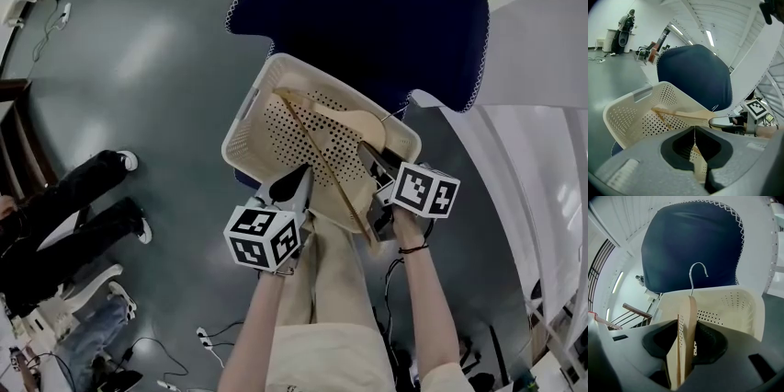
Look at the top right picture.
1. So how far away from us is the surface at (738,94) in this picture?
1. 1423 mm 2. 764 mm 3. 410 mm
3.
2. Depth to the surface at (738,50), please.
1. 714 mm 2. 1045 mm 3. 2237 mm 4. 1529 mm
4.
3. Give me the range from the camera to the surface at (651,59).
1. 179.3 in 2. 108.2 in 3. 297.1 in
2.
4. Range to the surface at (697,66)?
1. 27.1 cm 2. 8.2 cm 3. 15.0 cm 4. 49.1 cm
1.
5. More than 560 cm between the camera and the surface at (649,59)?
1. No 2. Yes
1.
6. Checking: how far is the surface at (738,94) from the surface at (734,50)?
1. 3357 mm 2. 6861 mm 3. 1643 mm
1.
